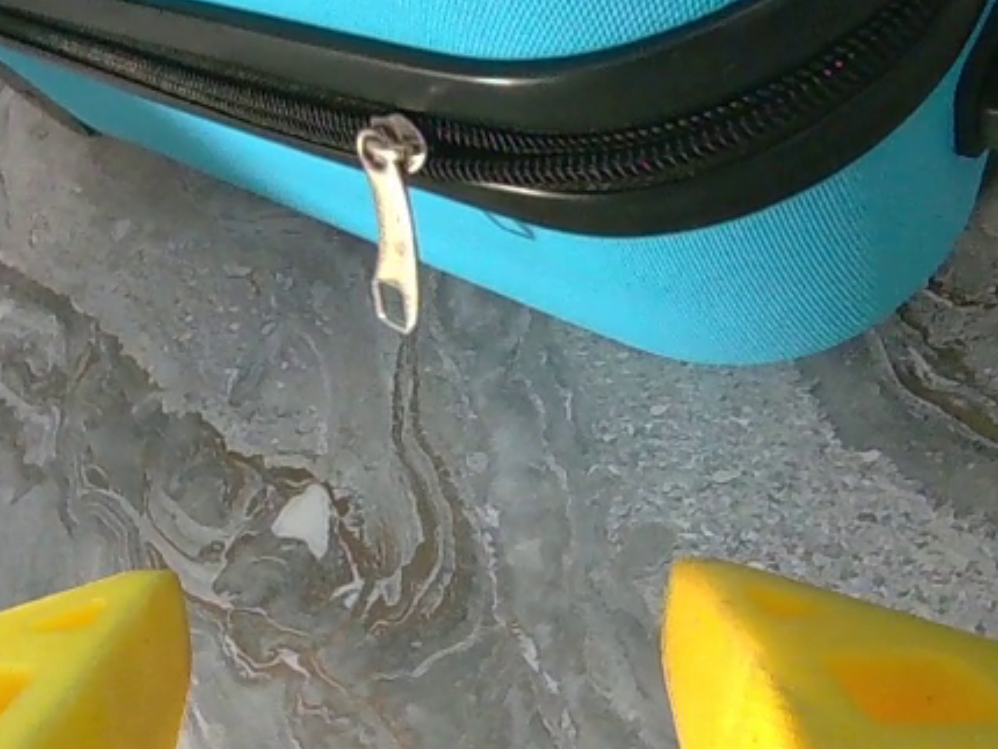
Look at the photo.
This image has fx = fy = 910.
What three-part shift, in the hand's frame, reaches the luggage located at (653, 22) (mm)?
Right 29 mm, up 51 mm, forward 47 mm

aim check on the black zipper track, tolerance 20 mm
No

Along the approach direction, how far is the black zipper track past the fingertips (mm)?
Around 53 mm

